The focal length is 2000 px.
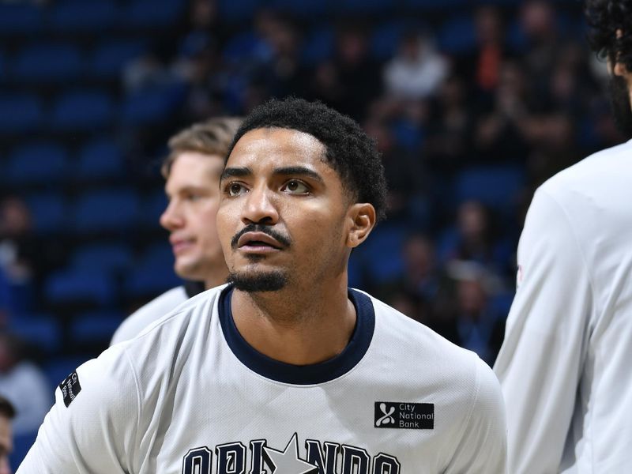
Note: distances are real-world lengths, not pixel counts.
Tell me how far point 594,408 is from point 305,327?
0.77 meters

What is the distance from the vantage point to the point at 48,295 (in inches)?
707

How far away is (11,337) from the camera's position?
14828 millimetres

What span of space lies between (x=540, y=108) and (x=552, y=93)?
156mm

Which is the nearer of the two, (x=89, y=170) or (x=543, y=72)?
(x=543, y=72)

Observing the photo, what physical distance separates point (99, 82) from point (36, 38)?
4.45 feet

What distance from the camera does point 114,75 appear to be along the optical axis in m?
22.3

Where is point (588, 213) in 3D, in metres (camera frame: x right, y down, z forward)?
(0.62, -0.05, 4.55)

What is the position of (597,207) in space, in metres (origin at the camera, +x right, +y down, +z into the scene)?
(0.64, -0.07, 4.55)

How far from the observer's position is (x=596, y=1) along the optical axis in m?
5.03

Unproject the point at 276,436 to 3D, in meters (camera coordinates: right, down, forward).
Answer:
(-0.09, 0.47, 4.72)

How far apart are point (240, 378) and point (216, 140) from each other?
11.0 feet

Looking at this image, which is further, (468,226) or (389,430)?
(468,226)

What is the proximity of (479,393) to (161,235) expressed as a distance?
1433 cm

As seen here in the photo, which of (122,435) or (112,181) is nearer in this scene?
(122,435)

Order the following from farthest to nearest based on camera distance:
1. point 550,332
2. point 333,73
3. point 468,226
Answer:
point 333,73
point 468,226
point 550,332

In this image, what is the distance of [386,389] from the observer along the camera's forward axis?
489 centimetres

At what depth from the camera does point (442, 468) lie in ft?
16.3

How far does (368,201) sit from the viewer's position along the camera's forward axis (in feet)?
17.1

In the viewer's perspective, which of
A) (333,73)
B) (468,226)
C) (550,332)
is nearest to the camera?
(550,332)

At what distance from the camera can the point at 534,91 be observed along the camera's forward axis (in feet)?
54.2

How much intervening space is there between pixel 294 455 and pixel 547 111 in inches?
467

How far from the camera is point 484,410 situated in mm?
4875
